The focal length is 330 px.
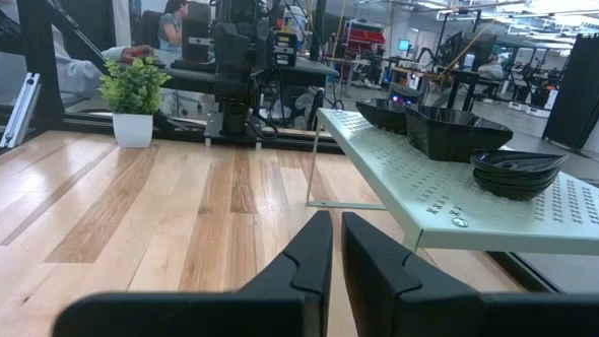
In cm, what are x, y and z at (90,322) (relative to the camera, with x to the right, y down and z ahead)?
(-2.3, 1.7, 3.6)

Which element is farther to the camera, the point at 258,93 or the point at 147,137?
the point at 258,93

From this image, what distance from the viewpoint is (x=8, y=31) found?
23.28 inches

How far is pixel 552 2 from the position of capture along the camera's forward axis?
2.995 metres

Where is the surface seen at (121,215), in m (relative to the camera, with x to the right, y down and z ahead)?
(-0.219, 0.058, 0.408)

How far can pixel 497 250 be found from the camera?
190 millimetres

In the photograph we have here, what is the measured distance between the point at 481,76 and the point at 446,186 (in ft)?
11.292

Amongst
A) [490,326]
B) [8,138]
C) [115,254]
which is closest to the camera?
[490,326]

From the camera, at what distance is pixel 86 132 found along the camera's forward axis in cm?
65.8

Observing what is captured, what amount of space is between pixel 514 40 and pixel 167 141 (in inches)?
144.17

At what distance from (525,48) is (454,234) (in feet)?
12.716

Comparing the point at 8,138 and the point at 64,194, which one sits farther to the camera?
the point at 8,138

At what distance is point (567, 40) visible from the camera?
307.0 centimetres

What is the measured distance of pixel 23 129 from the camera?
0.580 metres

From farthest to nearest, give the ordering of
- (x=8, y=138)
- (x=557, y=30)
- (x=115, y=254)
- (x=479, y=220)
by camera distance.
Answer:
1. (x=557, y=30)
2. (x=8, y=138)
3. (x=115, y=254)
4. (x=479, y=220)

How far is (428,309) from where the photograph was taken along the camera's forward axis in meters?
0.048

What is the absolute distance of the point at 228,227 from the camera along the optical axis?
41.9 cm

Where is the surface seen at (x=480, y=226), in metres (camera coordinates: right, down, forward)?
(0.106, 0.034, 0.189)

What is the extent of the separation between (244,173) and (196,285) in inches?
10.90

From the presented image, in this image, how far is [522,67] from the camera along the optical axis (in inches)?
127.09

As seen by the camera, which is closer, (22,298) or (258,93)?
(22,298)

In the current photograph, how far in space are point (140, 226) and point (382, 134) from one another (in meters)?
0.299

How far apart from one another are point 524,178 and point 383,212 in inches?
11.85
